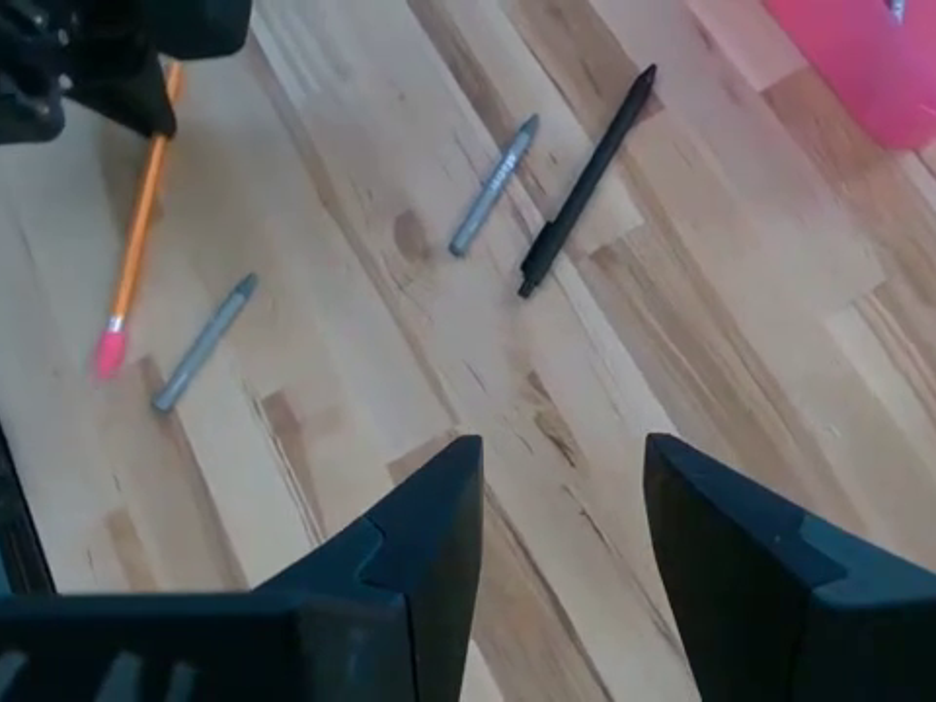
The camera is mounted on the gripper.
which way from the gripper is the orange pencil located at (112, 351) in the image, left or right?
left
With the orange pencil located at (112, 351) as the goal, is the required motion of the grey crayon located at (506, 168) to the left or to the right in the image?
left
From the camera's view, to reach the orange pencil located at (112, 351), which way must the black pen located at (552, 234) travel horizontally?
left
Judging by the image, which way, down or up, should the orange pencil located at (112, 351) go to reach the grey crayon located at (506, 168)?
up
